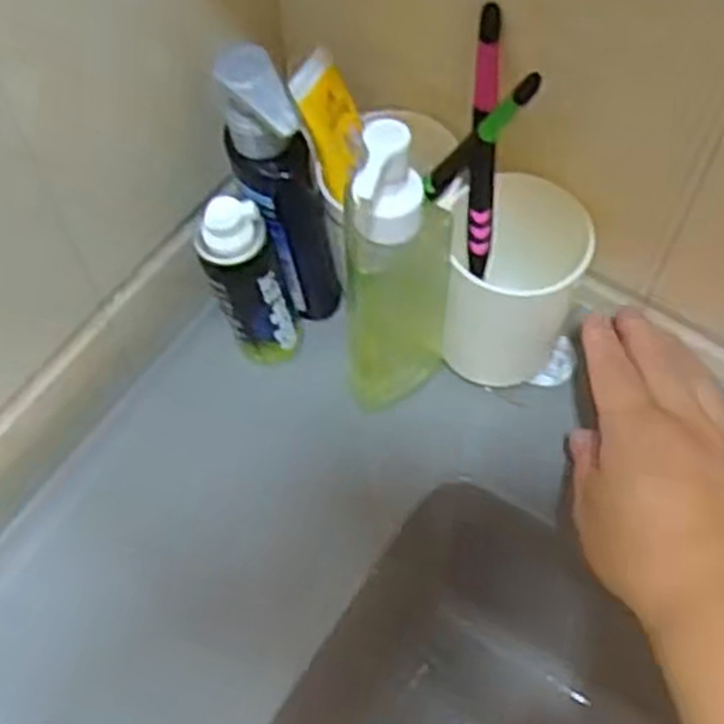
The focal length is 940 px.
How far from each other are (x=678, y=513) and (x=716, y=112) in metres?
0.152

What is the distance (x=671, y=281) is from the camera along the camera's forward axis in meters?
0.440

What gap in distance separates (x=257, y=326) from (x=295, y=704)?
173 millimetres

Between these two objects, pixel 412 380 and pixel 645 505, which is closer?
pixel 645 505

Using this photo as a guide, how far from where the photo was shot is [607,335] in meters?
0.425

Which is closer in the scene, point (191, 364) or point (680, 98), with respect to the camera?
point (680, 98)

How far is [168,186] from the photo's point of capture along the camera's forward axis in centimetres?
44.8

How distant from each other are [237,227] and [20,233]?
8.9cm

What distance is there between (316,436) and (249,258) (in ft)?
0.376

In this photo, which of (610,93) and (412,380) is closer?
(610,93)

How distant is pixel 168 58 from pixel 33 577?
244 mm

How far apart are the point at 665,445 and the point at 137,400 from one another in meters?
0.256

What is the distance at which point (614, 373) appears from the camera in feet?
1.348

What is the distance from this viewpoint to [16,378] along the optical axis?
43.0cm

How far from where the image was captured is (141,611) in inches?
17.56

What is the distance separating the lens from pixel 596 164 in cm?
40.3

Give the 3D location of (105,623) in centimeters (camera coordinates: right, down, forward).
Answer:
(-12.0, 12.2, 44.2)

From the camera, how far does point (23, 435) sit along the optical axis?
44.7 centimetres

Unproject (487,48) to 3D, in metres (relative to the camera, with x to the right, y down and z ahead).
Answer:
(0.051, -0.128, 0.383)

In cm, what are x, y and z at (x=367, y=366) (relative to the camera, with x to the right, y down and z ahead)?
(0.3, 0.2, 44.4)

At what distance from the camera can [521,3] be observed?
1.207 feet

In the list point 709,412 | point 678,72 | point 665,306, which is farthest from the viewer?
point 665,306

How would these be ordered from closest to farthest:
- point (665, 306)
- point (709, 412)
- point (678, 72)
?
point (678, 72), point (709, 412), point (665, 306)
